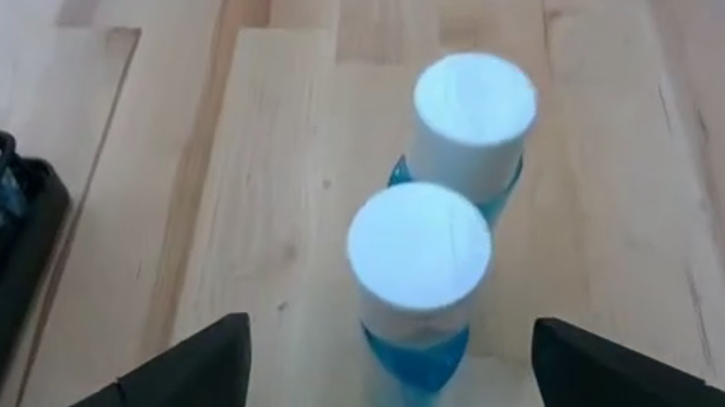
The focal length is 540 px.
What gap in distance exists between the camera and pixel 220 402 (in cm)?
8.5

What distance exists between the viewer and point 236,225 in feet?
0.71

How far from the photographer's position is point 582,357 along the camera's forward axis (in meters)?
0.09

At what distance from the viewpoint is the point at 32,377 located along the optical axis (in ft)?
0.59

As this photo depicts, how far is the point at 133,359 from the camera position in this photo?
186 mm

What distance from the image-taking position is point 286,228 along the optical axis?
216 mm

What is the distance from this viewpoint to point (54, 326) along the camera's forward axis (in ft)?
0.62
